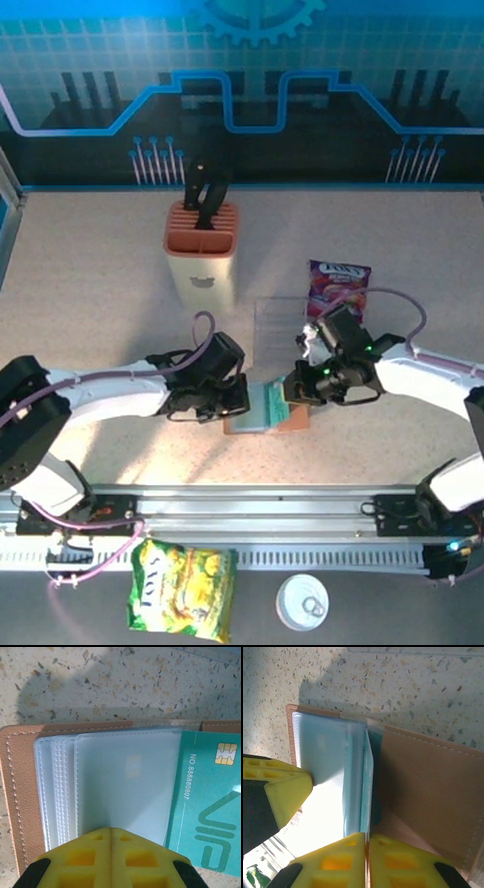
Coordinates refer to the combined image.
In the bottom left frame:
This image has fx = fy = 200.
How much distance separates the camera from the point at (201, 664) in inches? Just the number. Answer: 4.4
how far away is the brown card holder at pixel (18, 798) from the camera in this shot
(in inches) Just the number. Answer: 2.9
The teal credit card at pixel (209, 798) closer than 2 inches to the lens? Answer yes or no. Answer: No
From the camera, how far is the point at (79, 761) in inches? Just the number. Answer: 2.9
